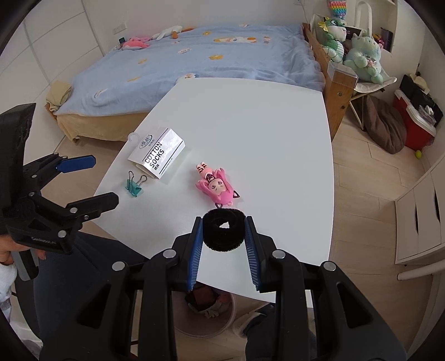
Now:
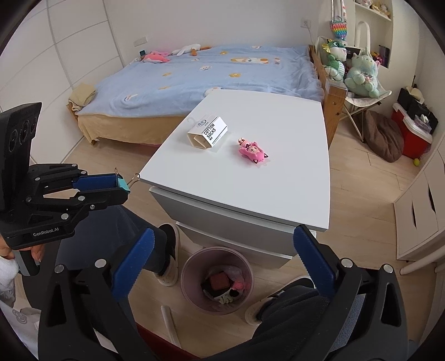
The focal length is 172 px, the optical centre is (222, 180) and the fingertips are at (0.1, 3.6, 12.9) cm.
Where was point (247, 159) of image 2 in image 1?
[208, 198]
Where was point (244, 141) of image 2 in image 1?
[205, 168]
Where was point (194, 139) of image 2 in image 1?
[137, 167]
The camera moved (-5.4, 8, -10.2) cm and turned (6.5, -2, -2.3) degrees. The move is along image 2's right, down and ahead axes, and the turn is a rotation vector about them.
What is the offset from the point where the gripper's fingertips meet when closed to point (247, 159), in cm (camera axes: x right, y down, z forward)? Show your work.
Same point in image 1: (208, 198)
Lens distortion: small
Corrected for the turn = (208, 198) rotated by (-6.5, 2, 2.3) degrees = (213, 218)
Disparity in y = 218 - 159 = 59 px
Pixels from centre = 218 - 180 = 38 px
Depth = (focal length × move down - pixels from centre × move ahead) / disparity = (172 × 8 - 38 × (-10.2)) / 59 = (1376 - (-387.6)) / 59 = 1763.6 / 59 = 29.9 cm
Right of the camera = (x - centre x) × depth / focal length = (247 - 222) × 29.9 / 172 = 4.3 cm
Down from the camera = (y - centre y) × depth / focal length = (159 - 180) × 29.9 / 172 = -3.7 cm
From the fingertips = (right, down, depth) - fingertips = (4.3, -3.7, 29.9) - (0.1, 3.6, 12.9) = (4.2, -7.3, 17.0) cm
Between the fingers? no
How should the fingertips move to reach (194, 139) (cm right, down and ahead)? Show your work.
Same point in image 1: (137, 167)
Lens distortion: too large to triangulate
Depth by eye ≈ 31.9 cm
Right of the camera ≈ -5.4 cm
Down from the camera ≈ -7.8 cm
From the fingertips = (right, down, depth) - fingertips = (-5.4, -7.8, 31.9) - (0.1, 3.6, 12.9) = (-5.5, -11.4, 19.0) cm
Between the fingers? no
